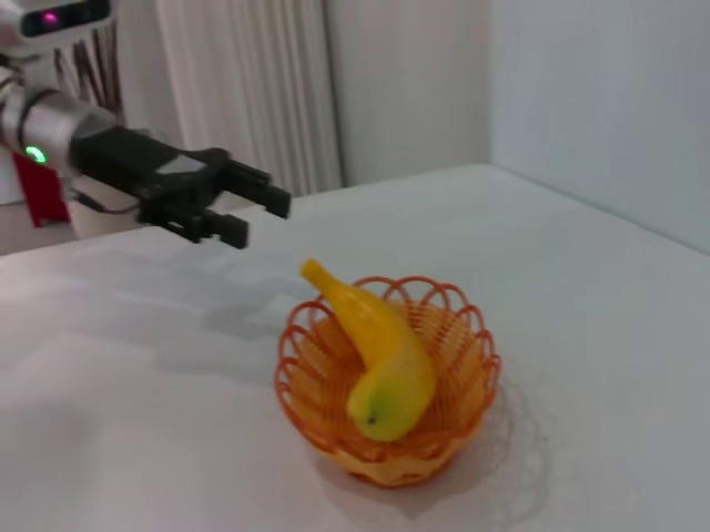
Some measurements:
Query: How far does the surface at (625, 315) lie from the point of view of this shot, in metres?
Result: 0.482m.
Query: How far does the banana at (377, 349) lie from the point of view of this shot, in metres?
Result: 0.379m.
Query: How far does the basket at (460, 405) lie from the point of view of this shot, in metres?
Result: 0.372m.
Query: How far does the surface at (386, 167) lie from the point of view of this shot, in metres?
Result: 1.545m.
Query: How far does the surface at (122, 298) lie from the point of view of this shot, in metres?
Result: 0.582m.
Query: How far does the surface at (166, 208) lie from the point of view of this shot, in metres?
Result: 0.436m.
